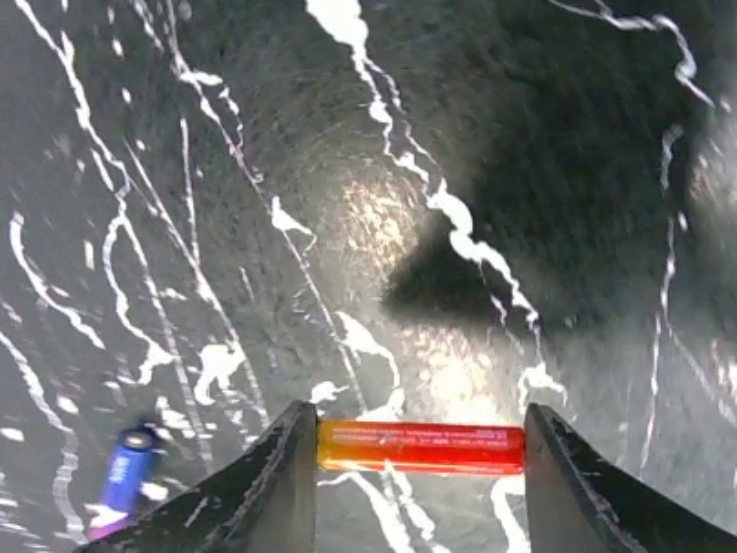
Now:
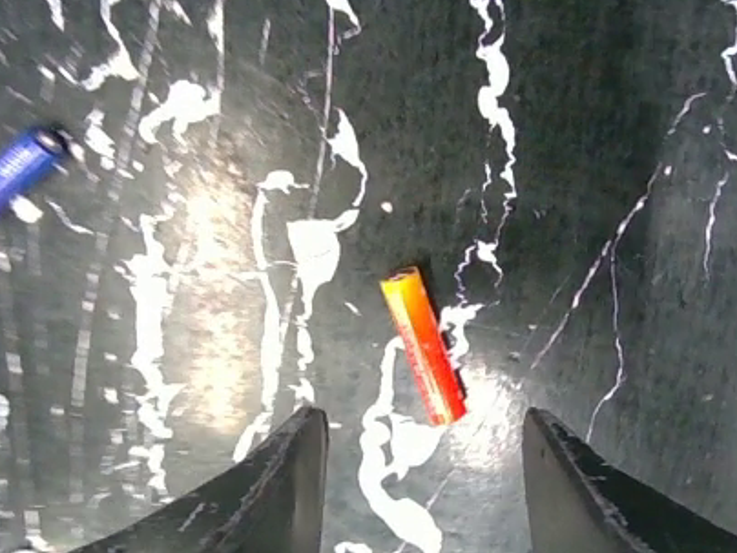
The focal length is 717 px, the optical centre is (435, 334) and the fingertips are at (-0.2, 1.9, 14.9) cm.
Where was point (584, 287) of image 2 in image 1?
[656, 369]
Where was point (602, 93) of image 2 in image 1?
[571, 181]
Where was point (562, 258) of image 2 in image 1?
[617, 352]
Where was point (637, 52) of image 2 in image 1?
[584, 125]
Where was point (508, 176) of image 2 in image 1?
[519, 300]
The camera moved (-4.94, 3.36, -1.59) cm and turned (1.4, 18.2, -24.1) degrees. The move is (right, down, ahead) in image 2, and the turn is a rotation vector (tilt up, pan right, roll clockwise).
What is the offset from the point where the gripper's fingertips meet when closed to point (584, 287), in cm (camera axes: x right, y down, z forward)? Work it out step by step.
In image 1: (656, 369)
Lens distortion: small
Corrected for the turn = (656, 369) rotated by (-1.4, -18.2, 24.1) degrees = (393, 422)
Disparity in x = 393 - 584 = -191 px
Pixels from centre = 393 - 435 = -42 px
Depth = (focal length * move right - pixels from centre * move ahead) / disparity = (717 * (-4.94) - (-42) * (-1.59)) / (-191) = (-3541.98 - 66.78) / (-191) = -3608.76 / (-191) = 18.9 cm
Right of the camera = (x - centre x) * depth / focal length = (584 - 435) * 18.9 / 717 = 3.9 cm
Down from the camera = (y - centre y) * depth / focal length = (287 - 334) * 18.9 / 717 = -1.2 cm
Offset = (right, down, depth) - fingertips = (3.9, -1.2, 18.9) - (-0.2, 1.9, 14.9) = (4.1, -3.1, 4.0) cm
Is that point where the fingertips would close? no
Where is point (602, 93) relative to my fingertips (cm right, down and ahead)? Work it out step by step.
In image 1: (571, 181)
Lens distortion: small
Corrected for the turn = (571, 181) rotated by (-1.4, -18.2, 24.1) degrees = (394, 222)
Disparity in x = 394 - 602 = -208 px
Pixels from centre = 394 - 435 = -41 px
Depth = (focal length * move right - pixels from centre * move ahead) / disparity = (717 * (-4.94) - (-41) * (-1.59)) / (-208) = (-3541.98 - 65.19) / (-208) = -3607.17 / (-208) = 17.3 cm
Right of the camera = (x - centre x) * depth / focal length = (602 - 435) * 17.3 / 717 = 4.0 cm
Down from the camera = (y - centre y) * depth / focal length = (93 - 334) * 17.3 / 717 = -5.8 cm
Offset = (right, down, depth) - fingertips = (4.0, -5.8, 17.3) - (-0.2, 1.9, 14.9) = (4.2, -7.7, 2.4) cm
Is that point where the fingertips would close? no
